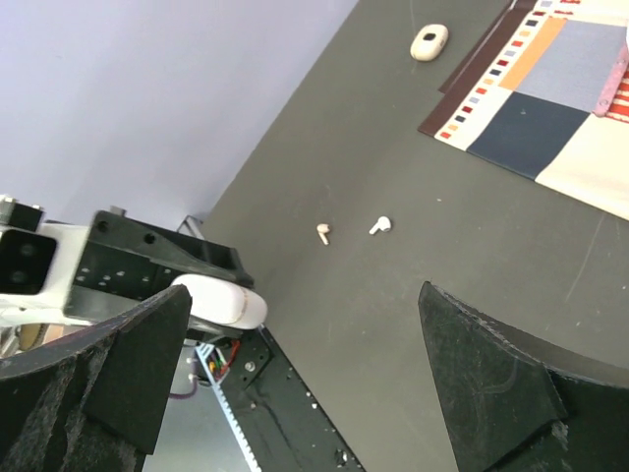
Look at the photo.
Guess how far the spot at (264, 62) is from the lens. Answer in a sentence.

The depth of the spot at (264, 62) is 72.7 centimetres.

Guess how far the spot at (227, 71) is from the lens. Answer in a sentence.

The depth of the spot at (227, 71) is 69.9 centimetres.

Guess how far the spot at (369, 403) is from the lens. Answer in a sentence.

The depth of the spot at (369, 403) is 43.1 centimetres.

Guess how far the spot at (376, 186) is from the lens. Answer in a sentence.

The depth of the spot at (376, 186) is 53.4 centimetres.

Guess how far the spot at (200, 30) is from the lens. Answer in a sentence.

The depth of the spot at (200, 30) is 64.3 centimetres.

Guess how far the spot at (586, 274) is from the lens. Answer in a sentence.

The depth of the spot at (586, 274) is 34.7 centimetres.

